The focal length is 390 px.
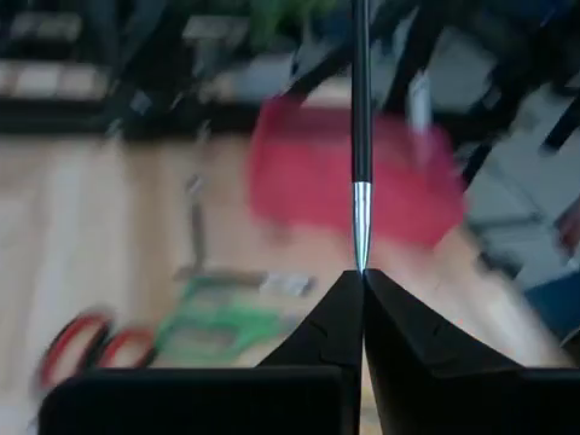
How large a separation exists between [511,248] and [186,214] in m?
1.743

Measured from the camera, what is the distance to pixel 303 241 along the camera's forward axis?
447mm

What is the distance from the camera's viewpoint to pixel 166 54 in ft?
1.671

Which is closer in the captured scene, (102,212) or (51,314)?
(51,314)

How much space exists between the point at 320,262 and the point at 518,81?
1.746ft

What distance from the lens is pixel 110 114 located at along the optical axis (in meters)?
0.530

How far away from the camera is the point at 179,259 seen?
40.5 cm

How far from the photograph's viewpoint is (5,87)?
0.553 metres

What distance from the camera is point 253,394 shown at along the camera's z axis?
0.036 meters

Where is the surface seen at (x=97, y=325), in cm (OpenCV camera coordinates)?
(-15.8, 8.9, 33.8)

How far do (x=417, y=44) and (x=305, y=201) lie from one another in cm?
31.9

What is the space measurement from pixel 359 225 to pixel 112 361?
0.283 meters

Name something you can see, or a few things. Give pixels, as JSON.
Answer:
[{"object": "thin dark brush", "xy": [361, 109]}]

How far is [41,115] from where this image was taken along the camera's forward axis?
0.522m

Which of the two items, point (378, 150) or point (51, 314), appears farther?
point (378, 150)

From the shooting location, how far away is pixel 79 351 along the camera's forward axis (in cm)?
31.8

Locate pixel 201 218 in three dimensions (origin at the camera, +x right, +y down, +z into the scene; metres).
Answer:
(-0.098, 0.001, 0.452)

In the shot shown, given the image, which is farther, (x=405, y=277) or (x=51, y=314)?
(x=405, y=277)
